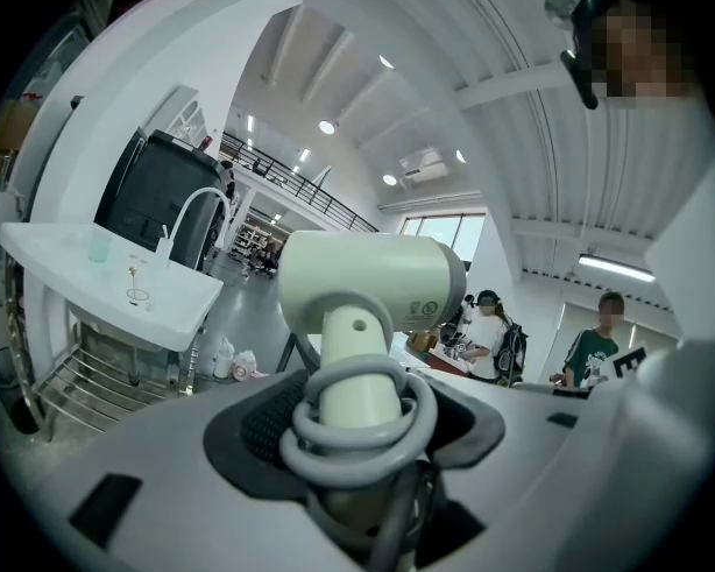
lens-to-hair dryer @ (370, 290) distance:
0.10 metres.
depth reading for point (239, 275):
2.98 metres.
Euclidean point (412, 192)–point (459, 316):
5.29 metres.
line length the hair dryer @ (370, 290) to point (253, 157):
7.67 metres.
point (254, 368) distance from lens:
0.78 metres.
